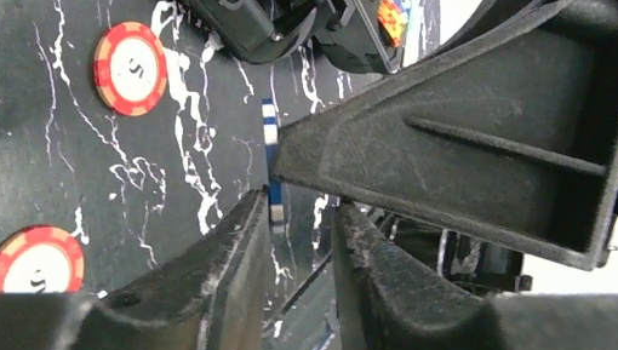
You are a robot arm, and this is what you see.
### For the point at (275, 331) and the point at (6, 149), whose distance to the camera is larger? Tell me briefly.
The point at (275, 331) is farther.

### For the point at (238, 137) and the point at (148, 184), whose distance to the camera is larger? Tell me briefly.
The point at (238, 137) is farther.

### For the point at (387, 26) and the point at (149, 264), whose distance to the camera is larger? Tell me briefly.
The point at (387, 26) is farther.

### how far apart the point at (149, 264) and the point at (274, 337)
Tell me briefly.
approx 6.1 inches

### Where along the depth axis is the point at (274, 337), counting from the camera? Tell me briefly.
About 14.8 inches.

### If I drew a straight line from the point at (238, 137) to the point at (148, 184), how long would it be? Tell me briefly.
It's about 2.9 inches.

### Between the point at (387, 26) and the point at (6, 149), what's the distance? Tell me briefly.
Somewhere around 9.5 inches.

